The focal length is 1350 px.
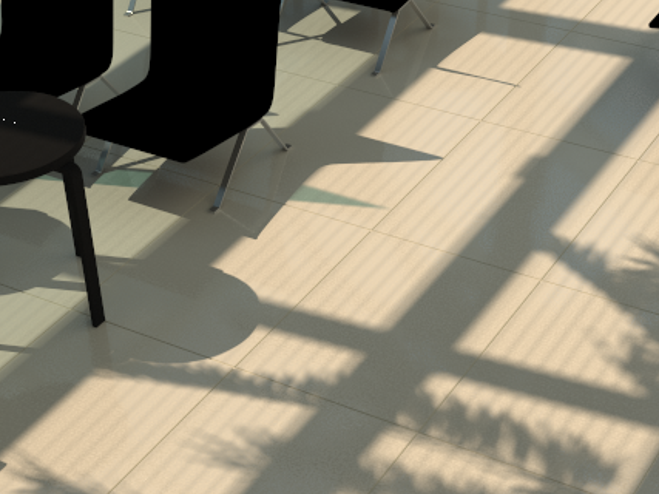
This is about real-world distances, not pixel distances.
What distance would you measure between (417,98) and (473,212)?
1117 mm

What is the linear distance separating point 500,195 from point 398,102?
101 cm

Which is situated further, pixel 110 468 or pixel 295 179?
pixel 295 179

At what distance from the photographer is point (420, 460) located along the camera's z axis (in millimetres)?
4889

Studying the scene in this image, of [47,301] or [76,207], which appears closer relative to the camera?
[76,207]

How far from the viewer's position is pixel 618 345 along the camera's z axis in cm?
546

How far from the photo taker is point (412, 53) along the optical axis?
25.1 feet

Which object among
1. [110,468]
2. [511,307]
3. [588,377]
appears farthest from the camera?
[511,307]

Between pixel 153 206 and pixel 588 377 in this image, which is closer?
pixel 588 377

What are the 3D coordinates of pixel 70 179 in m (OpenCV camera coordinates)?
(-0.98, -0.25, 5.24)

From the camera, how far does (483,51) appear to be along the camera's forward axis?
7.65 m

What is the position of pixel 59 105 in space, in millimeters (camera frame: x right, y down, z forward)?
(-1074, -546, 5551)

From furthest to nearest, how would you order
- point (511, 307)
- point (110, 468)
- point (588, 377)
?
point (511, 307) > point (588, 377) > point (110, 468)

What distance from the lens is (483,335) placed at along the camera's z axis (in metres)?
5.52

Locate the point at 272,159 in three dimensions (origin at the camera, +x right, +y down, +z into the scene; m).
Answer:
(-0.28, -0.41, 6.74)

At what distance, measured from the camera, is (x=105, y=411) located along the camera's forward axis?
5.15 meters

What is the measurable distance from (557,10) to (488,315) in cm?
296

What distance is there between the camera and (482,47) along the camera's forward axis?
7.70 meters

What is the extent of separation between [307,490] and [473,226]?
187 centimetres

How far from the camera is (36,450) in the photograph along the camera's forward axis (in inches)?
196

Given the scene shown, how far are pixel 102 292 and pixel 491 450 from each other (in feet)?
6.18

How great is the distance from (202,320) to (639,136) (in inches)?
98.5

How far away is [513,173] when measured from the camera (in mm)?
6584
